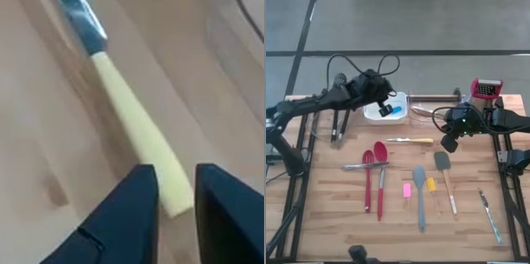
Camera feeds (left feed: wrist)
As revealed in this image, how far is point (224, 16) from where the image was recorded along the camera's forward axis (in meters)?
0.33

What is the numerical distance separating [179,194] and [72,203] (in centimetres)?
6.1

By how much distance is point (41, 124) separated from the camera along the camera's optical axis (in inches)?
12.12

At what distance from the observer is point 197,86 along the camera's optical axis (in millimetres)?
313

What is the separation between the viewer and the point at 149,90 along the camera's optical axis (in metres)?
0.31

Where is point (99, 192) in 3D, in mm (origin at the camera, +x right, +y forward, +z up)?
(-19, 295, -35)

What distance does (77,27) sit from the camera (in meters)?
0.33

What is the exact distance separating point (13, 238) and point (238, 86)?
6.31 inches

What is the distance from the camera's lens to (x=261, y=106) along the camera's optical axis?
1.014ft

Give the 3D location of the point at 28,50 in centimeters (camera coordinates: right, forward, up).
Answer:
(-6.6, 32.2, 5.2)

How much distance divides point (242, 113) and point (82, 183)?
10.5 centimetres

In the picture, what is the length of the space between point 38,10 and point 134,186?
10.33 inches

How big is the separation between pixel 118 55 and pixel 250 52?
0.08m

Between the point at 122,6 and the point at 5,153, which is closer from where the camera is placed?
the point at 5,153

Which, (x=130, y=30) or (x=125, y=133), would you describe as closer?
(x=125, y=133)

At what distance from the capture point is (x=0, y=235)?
0.29 m

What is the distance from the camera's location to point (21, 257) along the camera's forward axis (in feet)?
0.93

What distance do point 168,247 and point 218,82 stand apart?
0.10m

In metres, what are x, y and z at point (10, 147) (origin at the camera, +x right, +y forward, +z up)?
(-0.072, 0.304, -0.009)

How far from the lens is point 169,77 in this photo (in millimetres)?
315
